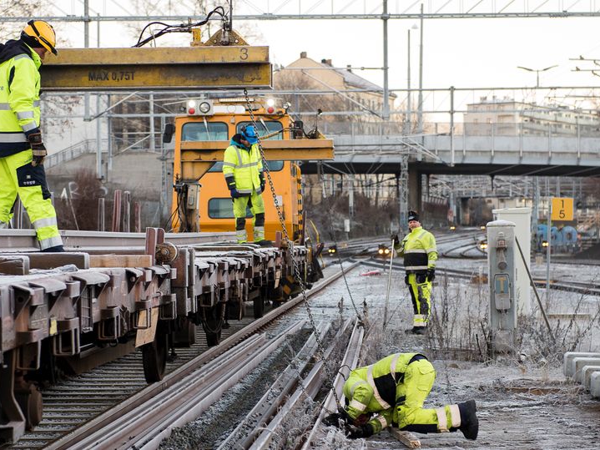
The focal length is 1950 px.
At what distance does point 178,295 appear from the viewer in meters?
13.6

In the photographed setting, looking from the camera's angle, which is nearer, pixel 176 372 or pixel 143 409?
pixel 143 409

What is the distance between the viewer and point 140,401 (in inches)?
579

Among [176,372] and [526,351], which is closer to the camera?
[176,372]

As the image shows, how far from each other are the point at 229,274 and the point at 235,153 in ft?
27.2

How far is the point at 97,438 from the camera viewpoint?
38.8ft

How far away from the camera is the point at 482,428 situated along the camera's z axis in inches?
545

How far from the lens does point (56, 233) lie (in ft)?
45.8

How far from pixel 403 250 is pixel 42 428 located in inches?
521

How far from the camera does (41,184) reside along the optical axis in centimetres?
1432

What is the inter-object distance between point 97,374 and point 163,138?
14820 millimetres

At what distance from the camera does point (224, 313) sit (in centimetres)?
2054

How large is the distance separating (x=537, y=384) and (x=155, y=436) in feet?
20.3

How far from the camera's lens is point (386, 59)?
50.7 metres

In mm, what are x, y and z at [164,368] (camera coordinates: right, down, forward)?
(-1130, 1200, 16296)

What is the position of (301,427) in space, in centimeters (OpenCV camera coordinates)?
(1, 129, 1245)

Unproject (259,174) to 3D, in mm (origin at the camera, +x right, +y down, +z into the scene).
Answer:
(-548, -682, 26151)

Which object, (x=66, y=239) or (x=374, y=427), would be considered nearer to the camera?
(x=374, y=427)

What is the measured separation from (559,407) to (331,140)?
13411 millimetres

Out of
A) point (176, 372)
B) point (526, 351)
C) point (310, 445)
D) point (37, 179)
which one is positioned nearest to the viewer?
point (310, 445)

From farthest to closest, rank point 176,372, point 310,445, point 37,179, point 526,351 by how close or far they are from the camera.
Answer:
point 526,351 > point 176,372 > point 37,179 > point 310,445

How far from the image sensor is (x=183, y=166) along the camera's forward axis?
98.3 ft

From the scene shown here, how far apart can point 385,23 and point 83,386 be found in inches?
1256
